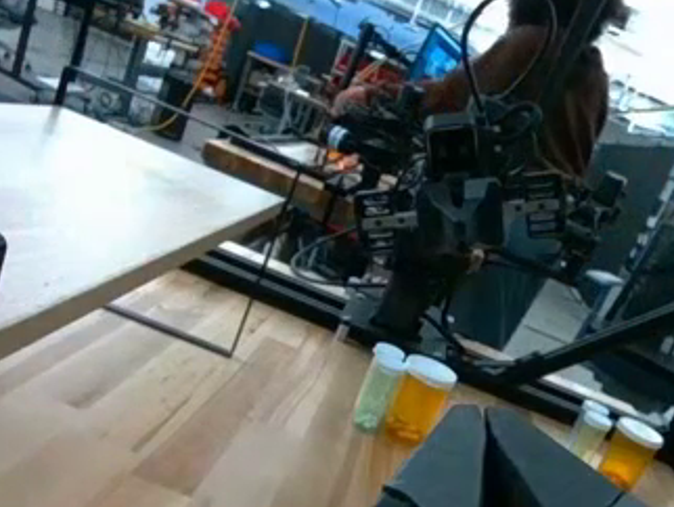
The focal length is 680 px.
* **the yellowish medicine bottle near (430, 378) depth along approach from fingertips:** 40.8 centimeters
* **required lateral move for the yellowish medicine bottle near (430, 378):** Left
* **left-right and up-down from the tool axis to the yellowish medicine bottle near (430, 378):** 1.3 centimeters to the left, 17.6 centimeters down
